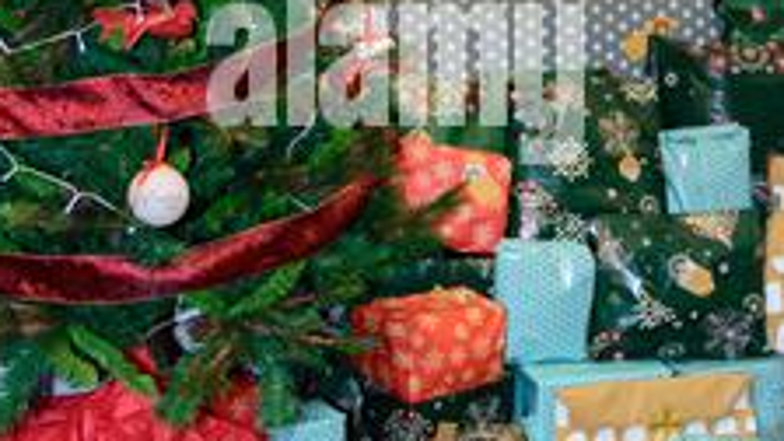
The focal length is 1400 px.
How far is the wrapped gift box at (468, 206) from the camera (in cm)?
208.6
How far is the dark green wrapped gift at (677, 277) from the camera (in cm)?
205.1
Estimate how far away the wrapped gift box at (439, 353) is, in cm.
196.6
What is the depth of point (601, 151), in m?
2.156
